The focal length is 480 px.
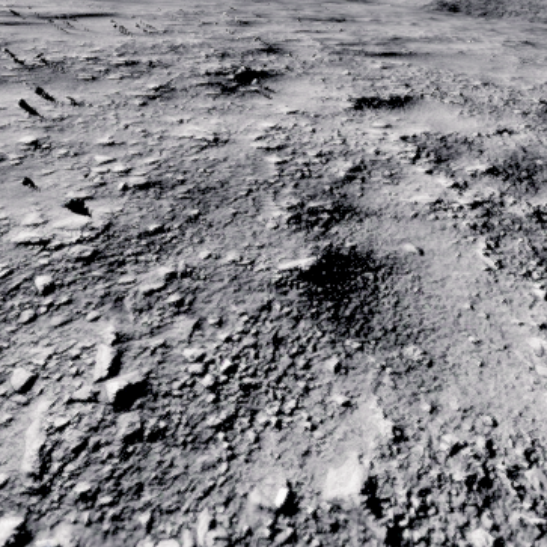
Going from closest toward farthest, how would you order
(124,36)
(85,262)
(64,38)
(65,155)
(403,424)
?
1. (403,424)
2. (85,262)
3. (65,155)
4. (64,38)
5. (124,36)

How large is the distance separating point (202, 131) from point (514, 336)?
169 cm

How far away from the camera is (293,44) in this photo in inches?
210

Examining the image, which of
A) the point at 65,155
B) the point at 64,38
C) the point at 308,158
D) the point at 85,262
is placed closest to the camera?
the point at 85,262

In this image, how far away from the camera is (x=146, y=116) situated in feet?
8.24

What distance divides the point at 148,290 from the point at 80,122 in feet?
4.96

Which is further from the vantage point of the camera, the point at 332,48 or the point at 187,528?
the point at 332,48

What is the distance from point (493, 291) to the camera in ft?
4.69

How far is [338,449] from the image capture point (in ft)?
3.03

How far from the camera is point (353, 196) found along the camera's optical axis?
1887 mm

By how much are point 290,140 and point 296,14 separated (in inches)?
326

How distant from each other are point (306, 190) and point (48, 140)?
118cm

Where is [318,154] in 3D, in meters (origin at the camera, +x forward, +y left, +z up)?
(2.27, -0.20, 0.56)

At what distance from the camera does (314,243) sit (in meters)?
1.53

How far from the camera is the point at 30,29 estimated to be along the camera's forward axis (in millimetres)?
4530

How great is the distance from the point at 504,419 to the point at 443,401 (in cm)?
11

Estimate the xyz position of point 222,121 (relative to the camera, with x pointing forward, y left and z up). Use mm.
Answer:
(2575, 288, 831)

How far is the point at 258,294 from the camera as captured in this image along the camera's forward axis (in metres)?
1.27

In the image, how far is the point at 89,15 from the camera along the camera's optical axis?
6.09m

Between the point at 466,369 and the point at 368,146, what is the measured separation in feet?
5.04

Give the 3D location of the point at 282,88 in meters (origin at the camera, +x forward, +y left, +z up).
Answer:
(3.42, -0.05, 1.32)

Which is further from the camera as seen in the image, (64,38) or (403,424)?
(64,38)

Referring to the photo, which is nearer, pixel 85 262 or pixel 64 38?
pixel 85 262
